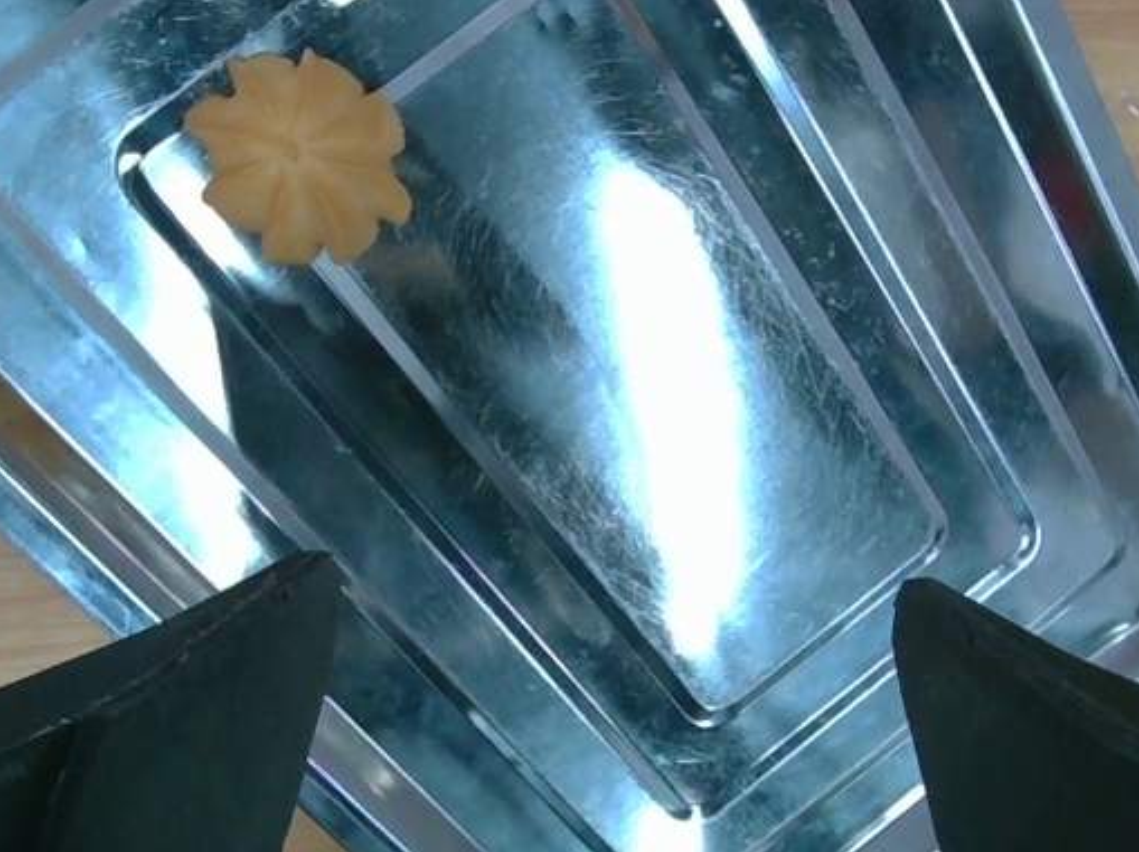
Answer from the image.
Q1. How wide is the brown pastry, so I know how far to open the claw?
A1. roughly 3.8 cm

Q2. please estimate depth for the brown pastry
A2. 19.4 cm or so.

